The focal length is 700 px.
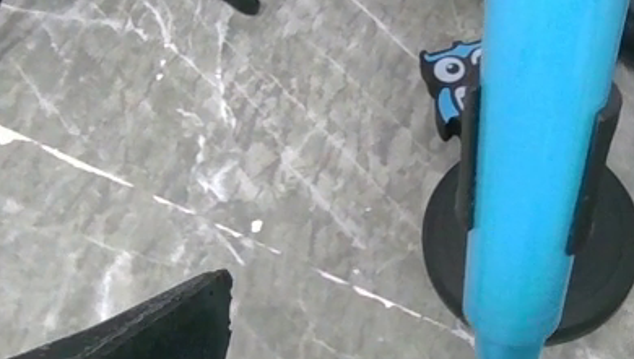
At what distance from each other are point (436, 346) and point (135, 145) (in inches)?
8.23

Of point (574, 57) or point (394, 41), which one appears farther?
point (394, 41)

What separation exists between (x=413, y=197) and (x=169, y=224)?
0.435 feet

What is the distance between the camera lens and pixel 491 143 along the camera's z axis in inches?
7.06

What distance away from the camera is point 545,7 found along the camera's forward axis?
149 millimetres

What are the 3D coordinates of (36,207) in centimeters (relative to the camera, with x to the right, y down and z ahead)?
(-14.9, 1.6, 42.1)

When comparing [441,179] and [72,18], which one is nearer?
[441,179]

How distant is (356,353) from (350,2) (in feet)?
0.752

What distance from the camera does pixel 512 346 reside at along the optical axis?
215 millimetres

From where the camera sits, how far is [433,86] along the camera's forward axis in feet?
1.321

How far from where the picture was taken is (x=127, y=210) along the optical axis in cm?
41.1

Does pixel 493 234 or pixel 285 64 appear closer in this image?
pixel 493 234

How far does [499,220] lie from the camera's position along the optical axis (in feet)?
0.620

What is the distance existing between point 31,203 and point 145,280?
3.31 inches

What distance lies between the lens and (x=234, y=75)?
17.52 inches

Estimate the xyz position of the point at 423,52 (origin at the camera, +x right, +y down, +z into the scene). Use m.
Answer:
(0.063, -0.074, 0.411)

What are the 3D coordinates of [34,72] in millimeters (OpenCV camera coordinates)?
(-166, -64, 469)

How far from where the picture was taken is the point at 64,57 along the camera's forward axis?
471 millimetres

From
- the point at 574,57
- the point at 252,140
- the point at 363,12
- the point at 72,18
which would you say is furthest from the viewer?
the point at 72,18

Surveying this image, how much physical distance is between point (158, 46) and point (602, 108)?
346 mm

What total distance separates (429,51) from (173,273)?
7.80 inches

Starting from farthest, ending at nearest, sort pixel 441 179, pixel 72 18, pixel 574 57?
pixel 72 18
pixel 441 179
pixel 574 57

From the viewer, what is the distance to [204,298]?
14.2 cm
